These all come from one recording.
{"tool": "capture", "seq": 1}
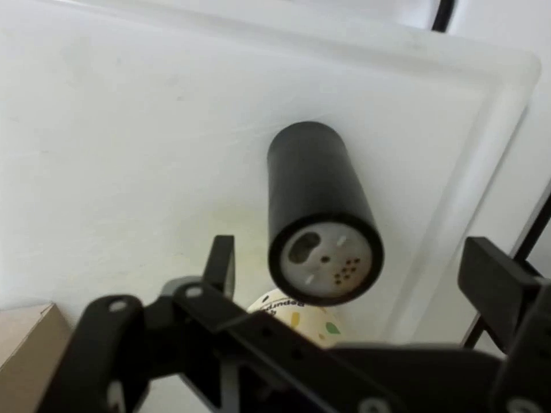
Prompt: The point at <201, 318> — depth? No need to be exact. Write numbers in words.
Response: Ten centimetres.

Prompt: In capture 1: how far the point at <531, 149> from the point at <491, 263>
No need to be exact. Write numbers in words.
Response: Sixteen centimetres.

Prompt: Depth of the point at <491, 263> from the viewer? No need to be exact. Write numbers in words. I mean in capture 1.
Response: Fourteen centimetres.

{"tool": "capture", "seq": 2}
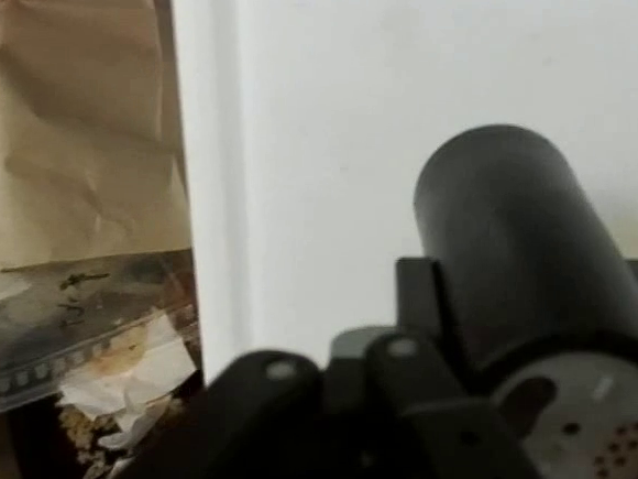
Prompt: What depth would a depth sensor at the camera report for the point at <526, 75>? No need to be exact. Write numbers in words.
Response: Twenty-six centimetres.

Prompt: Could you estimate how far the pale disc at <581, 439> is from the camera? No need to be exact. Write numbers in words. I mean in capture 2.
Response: Thirteen centimetres.

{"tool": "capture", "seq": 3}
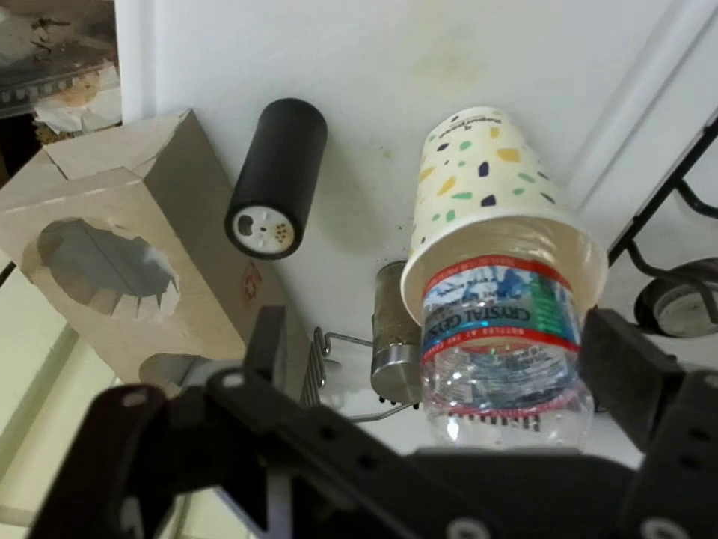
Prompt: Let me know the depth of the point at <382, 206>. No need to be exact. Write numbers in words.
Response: Thirty-six centimetres.

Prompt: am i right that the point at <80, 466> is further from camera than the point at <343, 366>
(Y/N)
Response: N.

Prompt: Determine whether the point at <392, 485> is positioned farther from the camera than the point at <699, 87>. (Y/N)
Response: N.

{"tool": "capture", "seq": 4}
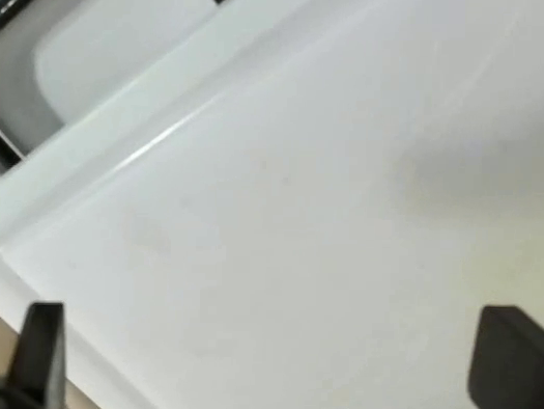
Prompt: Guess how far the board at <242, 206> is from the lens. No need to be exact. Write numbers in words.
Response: Twenty-four centimetres.

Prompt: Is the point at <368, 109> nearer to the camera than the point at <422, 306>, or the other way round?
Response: The point at <368, 109>.

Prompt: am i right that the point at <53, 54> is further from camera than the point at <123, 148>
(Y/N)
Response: Y.

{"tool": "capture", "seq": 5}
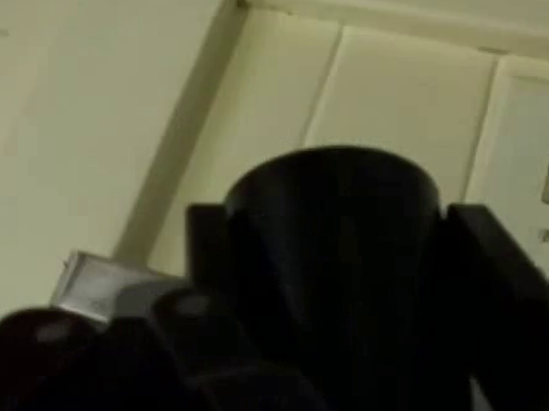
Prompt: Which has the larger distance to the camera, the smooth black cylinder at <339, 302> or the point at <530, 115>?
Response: The point at <530, 115>.

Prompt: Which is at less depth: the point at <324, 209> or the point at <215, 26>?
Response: The point at <324, 209>.

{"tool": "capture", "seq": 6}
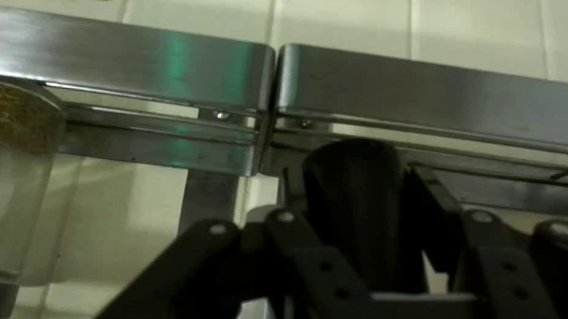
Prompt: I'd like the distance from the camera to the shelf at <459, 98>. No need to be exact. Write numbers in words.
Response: Fifteen centimetres.

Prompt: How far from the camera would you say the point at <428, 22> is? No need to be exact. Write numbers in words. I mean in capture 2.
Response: Twenty-five centimetres.

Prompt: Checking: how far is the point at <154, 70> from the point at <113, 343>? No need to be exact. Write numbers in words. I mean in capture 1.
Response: Fourteen centimetres.

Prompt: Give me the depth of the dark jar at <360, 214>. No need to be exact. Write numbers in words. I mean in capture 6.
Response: Fourteen centimetres.

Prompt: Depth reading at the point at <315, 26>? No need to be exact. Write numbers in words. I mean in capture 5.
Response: Fifty centimetres.

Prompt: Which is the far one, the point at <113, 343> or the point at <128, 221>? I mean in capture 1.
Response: The point at <128, 221>.

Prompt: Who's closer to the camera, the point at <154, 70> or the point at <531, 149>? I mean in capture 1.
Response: The point at <154, 70>.

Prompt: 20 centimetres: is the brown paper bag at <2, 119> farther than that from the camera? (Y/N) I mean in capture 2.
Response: Y.

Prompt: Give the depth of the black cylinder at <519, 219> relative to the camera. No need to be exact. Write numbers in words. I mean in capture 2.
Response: Fifteen centimetres.

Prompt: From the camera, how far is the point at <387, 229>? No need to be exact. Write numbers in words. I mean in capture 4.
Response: Twenty-four centimetres.

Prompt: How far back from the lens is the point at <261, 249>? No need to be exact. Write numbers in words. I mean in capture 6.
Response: Twelve centimetres.

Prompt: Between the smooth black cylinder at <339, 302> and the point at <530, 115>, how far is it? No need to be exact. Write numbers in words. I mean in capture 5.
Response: Thirty-four centimetres.

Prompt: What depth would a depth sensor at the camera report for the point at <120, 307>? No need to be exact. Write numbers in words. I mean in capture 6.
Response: Nine centimetres.

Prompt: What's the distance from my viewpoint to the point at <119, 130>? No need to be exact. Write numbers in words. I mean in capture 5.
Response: Forty-five centimetres.

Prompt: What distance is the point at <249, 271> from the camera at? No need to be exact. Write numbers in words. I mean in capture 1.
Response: Twenty-five centimetres.

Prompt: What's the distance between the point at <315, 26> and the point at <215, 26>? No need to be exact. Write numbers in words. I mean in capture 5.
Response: Six centimetres.

